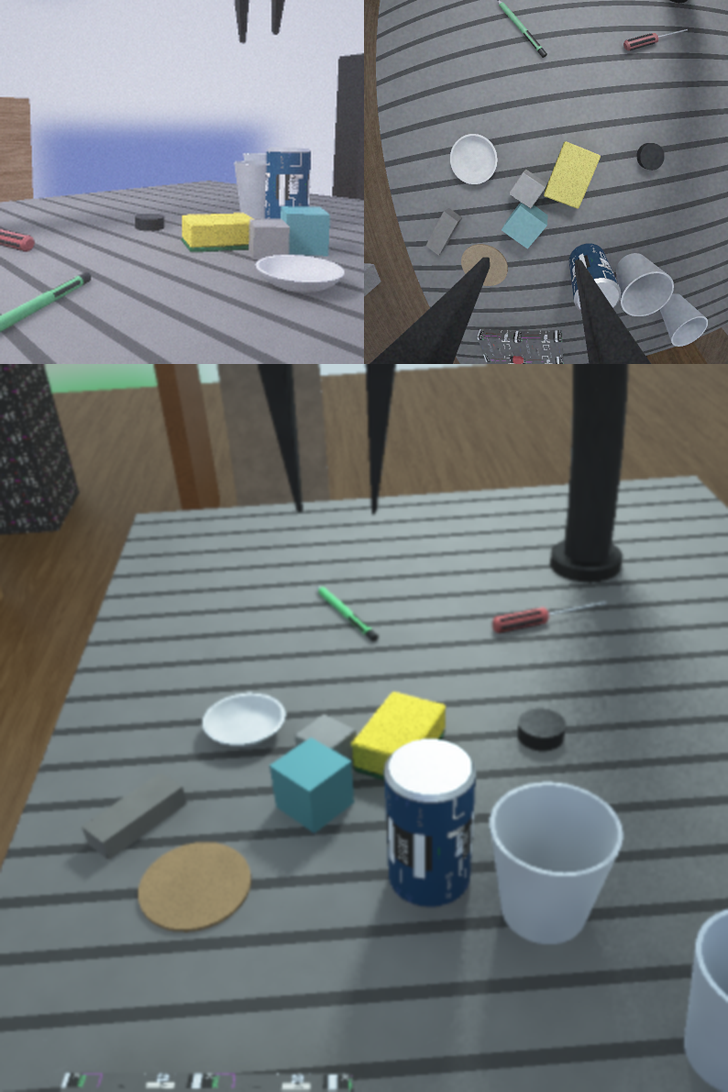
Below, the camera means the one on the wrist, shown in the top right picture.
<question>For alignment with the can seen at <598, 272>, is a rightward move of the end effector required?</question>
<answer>yes</answer>
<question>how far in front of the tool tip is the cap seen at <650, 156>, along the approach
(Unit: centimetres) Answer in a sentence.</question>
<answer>Measured along the approach axis, the fingertips are short of the cap seen at <650, 156> by 23.5 centimetres.</answer>
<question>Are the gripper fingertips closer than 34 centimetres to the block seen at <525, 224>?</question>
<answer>yes</answer>
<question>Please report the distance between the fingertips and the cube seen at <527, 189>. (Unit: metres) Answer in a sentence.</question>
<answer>The gap between the jaw tips and the cube seen at <527, 189> is about 0.216 metres.</answer>
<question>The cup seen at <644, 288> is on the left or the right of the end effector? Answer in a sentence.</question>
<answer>The lateral correction needed for the cup seen at <644, 288> is to the right.</answer>
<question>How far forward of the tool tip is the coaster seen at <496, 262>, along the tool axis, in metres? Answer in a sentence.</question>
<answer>The gripper's remaining advance to be level with the coaster seen at <496, 262> is 0.251 metres.</answer>
